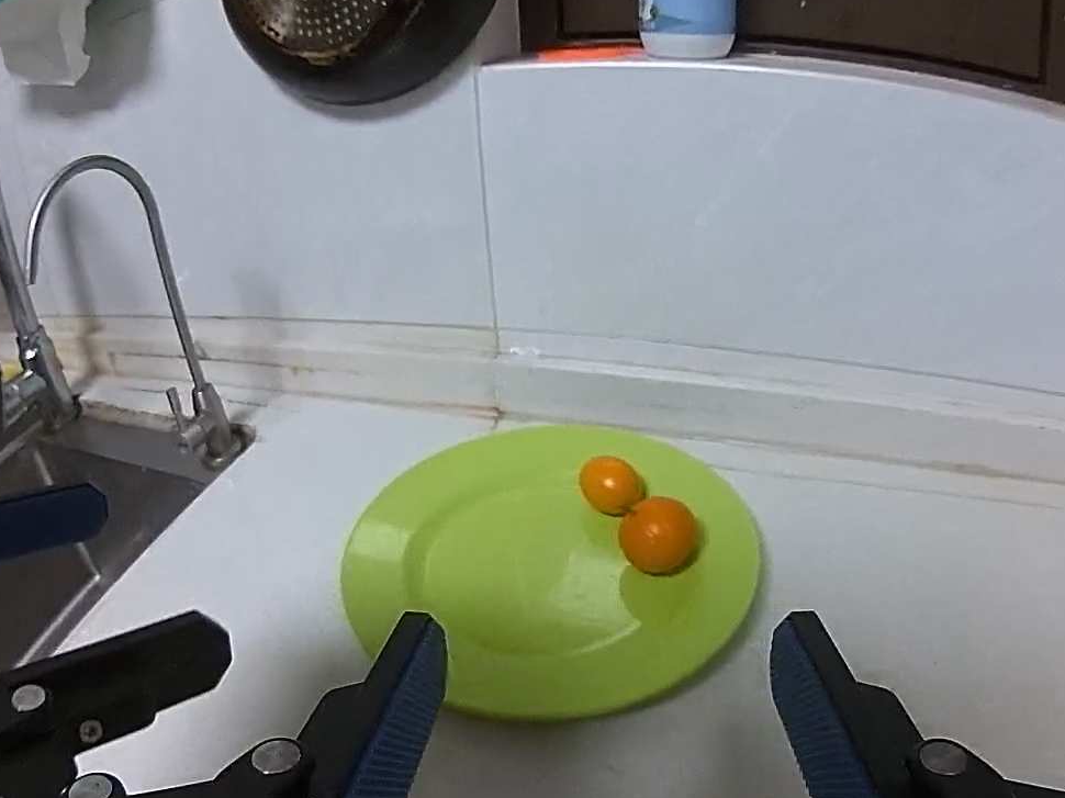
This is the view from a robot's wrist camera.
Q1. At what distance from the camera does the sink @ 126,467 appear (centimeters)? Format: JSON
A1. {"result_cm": 47.6}

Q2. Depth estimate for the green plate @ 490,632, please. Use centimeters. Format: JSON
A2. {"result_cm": 31.8}

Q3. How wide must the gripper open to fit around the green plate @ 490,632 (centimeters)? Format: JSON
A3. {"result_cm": 21.7}

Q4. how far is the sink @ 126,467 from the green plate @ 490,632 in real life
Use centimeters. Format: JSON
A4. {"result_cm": 39.6}

